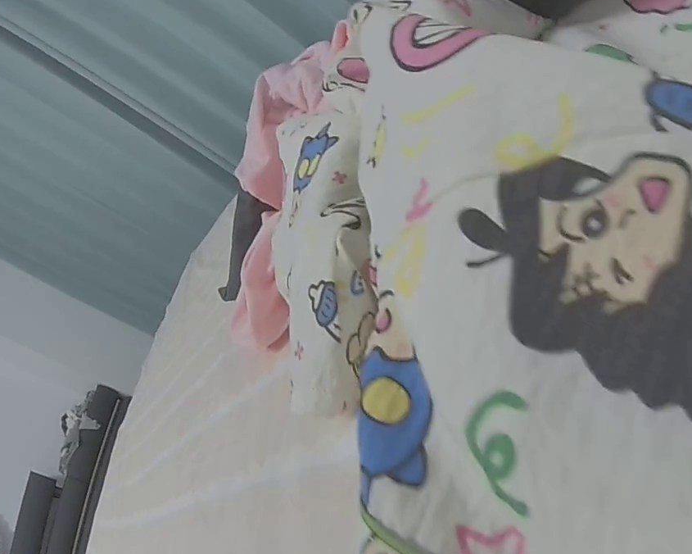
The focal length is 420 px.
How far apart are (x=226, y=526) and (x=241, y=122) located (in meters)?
1.649

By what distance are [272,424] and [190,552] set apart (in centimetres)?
15.1

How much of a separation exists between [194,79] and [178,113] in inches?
6.51

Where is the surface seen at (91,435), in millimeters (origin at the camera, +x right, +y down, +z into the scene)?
(-1603, 835, 2405)

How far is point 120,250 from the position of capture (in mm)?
2346

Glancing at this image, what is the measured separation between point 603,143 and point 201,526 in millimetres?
357

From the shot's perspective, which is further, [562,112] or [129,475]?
[129,475]

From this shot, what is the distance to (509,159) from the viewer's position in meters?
0.095

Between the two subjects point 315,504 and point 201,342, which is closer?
point 315,504

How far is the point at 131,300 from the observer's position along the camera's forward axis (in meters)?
2.675

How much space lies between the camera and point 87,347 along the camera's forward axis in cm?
267.7

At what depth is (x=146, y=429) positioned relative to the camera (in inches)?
30.90

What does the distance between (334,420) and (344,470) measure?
1.31 inches

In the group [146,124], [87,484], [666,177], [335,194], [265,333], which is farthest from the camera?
[87,484]

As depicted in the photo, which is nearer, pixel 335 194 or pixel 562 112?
pixel 562 112

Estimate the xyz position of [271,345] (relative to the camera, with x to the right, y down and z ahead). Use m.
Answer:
(-0.062, 0.054, 0.358)

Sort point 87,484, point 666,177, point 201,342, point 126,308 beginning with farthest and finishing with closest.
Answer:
point 126,308
point 87,484
point 201,342
point 666,177

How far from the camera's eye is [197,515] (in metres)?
0.322

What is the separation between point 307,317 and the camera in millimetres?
202

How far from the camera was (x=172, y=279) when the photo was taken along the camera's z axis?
2455mm

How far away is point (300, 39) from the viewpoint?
4.695 ft

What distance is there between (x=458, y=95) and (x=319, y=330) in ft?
0.387

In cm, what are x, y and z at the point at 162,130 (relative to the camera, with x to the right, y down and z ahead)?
(-74.8, -60.4, 176.3)
